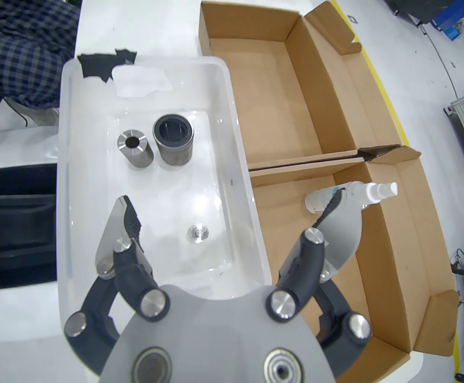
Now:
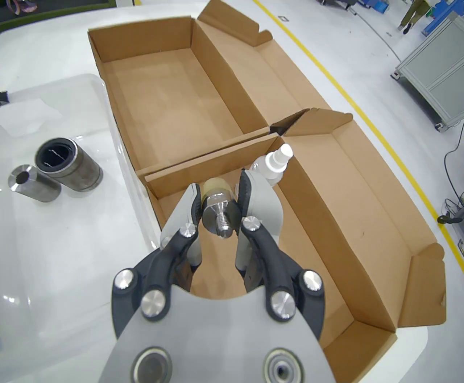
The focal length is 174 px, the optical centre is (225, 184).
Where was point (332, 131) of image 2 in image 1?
[396, 163]
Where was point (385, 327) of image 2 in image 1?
[401, 347]
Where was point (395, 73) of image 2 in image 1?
[448, 108]
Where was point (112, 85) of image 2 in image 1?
hidden
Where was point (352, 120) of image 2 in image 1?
[417, 158]
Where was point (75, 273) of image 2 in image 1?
[158, 238]
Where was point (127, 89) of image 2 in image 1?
hidden
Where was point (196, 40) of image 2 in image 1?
[294, 38]
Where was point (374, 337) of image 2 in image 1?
[390, 355]
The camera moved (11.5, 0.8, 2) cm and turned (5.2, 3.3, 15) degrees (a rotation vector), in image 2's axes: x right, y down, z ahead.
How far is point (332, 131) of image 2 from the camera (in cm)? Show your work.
Same point in image 1: (396, 163)
Lens distortion: too large to triangulate
Depth ≈ 39.5 cm
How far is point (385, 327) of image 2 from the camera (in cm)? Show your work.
Same point in image 1: (401, 347)
Lens distortion: too large to triangulate
Depth ≈ 21.1 cm
